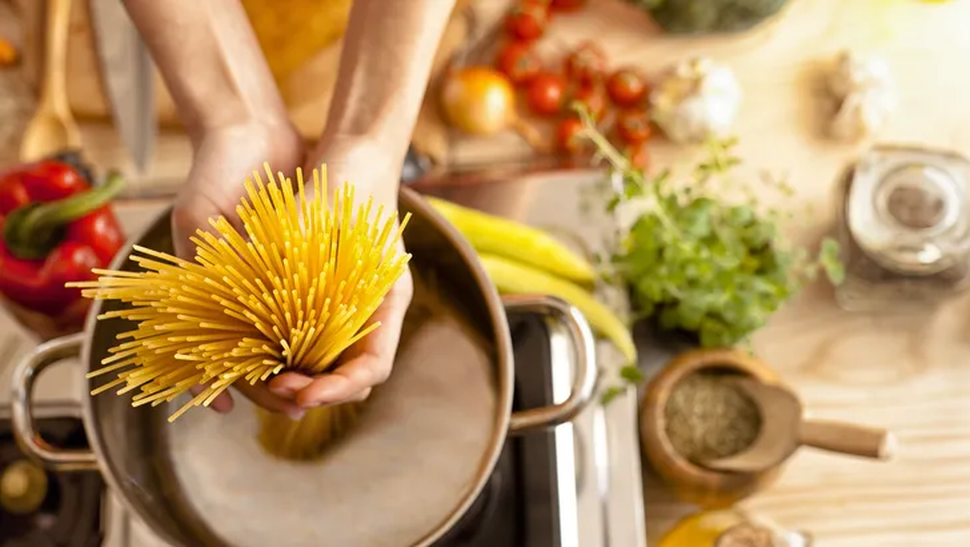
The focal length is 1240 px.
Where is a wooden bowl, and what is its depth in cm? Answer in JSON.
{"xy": [665, 451], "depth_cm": 77.2}
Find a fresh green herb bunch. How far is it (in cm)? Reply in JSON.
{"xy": [705, 250], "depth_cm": 76.4}
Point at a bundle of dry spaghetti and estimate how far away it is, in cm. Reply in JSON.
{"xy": [256, 302], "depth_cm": 55.0}
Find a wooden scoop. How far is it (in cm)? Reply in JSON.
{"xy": [797, 432], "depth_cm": 74.8}
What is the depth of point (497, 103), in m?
0.89
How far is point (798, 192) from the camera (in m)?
0.89
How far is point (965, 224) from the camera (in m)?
0.82
